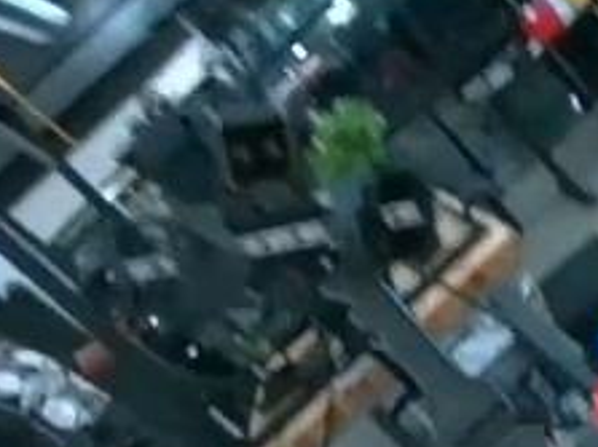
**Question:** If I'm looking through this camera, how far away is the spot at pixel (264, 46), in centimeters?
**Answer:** Its depth is about 496.9 cm.

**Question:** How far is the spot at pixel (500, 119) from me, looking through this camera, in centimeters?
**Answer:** Looks like 470.7 cm.

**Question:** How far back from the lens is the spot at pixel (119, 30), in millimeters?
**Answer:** Looks like 5048 mm.

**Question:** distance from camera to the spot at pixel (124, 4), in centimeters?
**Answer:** Its depth is about 503.1 cm.

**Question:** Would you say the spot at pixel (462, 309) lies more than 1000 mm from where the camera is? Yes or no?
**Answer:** Yes.

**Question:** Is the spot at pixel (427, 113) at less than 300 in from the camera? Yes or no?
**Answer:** Yes.

